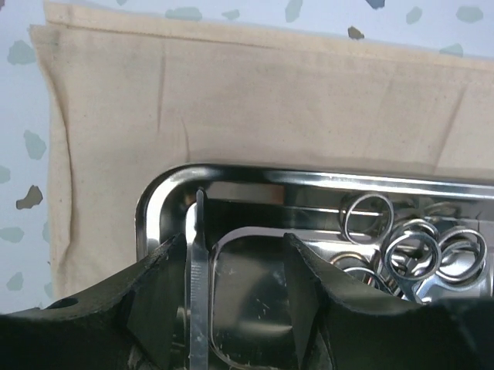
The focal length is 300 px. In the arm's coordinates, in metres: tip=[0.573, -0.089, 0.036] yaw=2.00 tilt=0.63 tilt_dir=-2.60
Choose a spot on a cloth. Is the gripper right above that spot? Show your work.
Cloth: at (157, 94)
Where the gripper would land: (237, 229)
Gap right in the picture ≈ -0.040 m
Gap up in the picture ≈ 0.069 m
Picture right, in the arm's axes = (cos(yaw), sin(yaw)) = (cos(2.00), sin(2.00)) = (-0.416, 0.909)
Picture up, in the arm's axes = (-sin(yaw), cos(yaw)) = (-0.909, -0.416)
Move = gap right × picture right + gap up × picture up = -0.040 × (-0.416, 0.909) + 0.069 × (-0.909, -0.416) = (-0.046, -0.065) m
Goal = tip + move = (0.573, -0.089) + (-0.046, -0.065) = (0.527, -0.154) m
Distance to move = √((-0.046)² + (-0.065)²) = 0.080 m
Lined up (within 0.02 m)? 0.080 ≥ 0.02, so no
